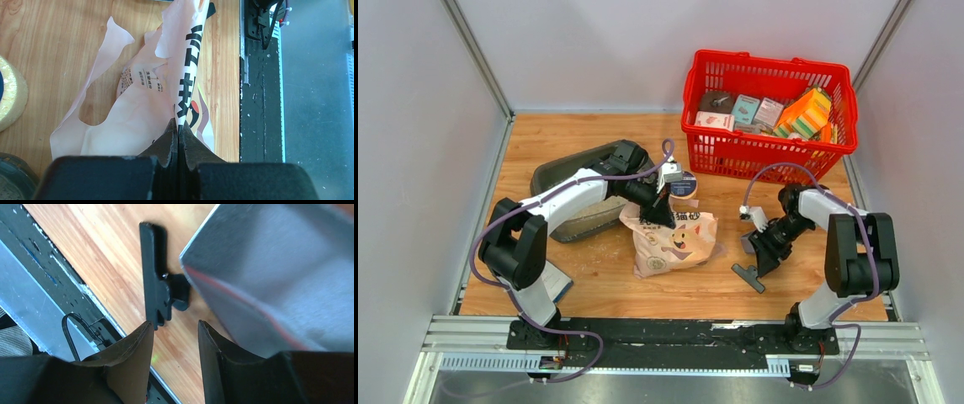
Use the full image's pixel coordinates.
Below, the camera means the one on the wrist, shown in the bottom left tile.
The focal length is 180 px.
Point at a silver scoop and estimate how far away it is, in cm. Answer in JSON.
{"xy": [275, 270], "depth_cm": 10.2}
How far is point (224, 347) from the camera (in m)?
0.087
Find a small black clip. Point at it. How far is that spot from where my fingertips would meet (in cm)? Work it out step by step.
Where the fingertips would meet: pixel (167, 324), depth ≈ 14.9 cm
Small black clip: pixel (159, 291), depth ≈ 14.3 cm
Ahead = object depth - fingertip depth = 14.3 - 14.9 = -0.6 cm
Right of the fingertips ≈ -0.7 cm
Down from the fingertips ≈ -2.7 cm
Total distance = sqrt(ahead^2 + right^2 + down^2) = sqrt((-0.6)^2 + (-0.7)^2 + (-2.7)^2) = 2.9 cm
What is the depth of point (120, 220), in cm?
14.3
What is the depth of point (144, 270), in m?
0.147
